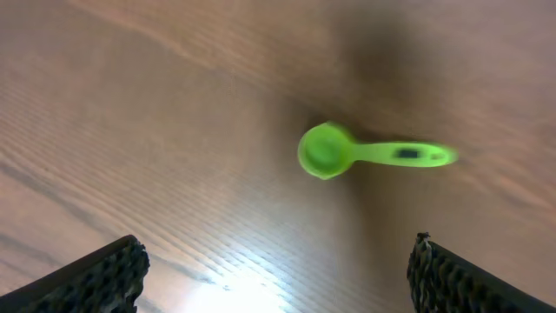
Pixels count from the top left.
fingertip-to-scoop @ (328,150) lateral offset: 43 millimetres to the right
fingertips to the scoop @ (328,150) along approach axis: 153 millimetres
